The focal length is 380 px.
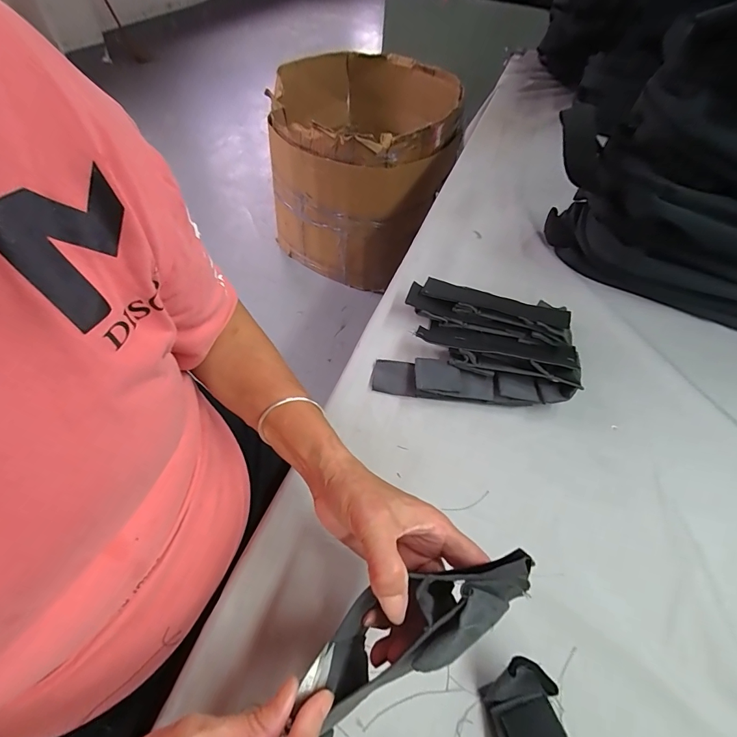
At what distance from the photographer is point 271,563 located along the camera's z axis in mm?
349

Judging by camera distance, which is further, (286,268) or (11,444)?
(286,268)

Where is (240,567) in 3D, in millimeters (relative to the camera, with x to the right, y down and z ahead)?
(-115, 179, 346)

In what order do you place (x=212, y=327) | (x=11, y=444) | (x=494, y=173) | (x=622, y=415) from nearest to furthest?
(x=11, y=444), (x=212, y=327), (x=622, y=415), (x=494, y=173)

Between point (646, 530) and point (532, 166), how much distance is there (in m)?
0.690

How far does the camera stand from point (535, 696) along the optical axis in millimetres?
278

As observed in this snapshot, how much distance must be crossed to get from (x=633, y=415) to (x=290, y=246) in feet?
5.250

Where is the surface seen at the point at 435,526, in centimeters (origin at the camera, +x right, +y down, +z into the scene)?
(4.4, 10.4, 25.2)

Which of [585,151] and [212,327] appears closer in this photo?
[212,327]

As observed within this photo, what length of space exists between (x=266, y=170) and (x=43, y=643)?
2.560m

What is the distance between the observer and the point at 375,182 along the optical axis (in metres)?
1.349

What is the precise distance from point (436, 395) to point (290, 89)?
1.541 m

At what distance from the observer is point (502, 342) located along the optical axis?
49.9cm

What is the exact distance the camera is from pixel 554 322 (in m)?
0.467

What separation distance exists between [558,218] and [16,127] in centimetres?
70.8

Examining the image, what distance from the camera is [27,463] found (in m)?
0.177

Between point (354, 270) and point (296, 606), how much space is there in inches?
58.29

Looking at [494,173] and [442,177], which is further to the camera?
[442,177]

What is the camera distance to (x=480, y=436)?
1.388 ft

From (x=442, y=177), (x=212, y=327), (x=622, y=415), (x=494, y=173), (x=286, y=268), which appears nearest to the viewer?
(x=212, y=327)

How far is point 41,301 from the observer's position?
0.549 feet

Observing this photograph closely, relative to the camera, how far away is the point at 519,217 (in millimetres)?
717

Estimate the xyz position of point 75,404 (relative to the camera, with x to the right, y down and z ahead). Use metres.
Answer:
(-0.142, 0.017, 0.186)
